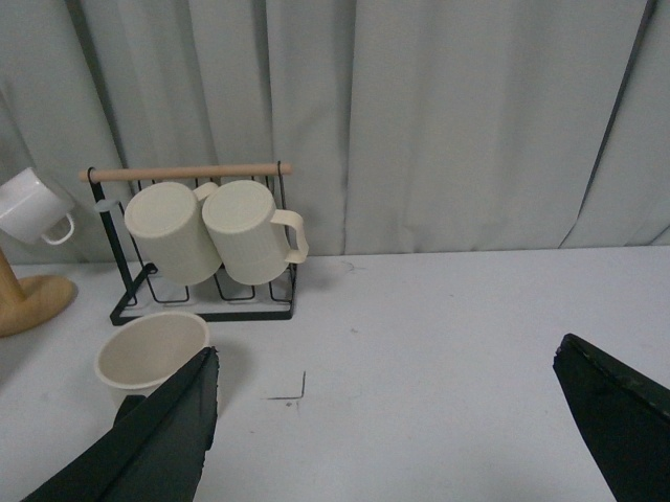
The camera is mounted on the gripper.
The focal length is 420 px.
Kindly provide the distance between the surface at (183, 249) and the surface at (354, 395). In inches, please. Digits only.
9.0
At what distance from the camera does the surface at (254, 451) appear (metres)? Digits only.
0.363
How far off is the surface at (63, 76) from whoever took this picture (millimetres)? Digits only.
467
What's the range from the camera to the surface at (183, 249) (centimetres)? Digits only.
43.3
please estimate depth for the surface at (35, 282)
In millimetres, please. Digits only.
576
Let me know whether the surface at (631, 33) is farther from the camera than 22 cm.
yes
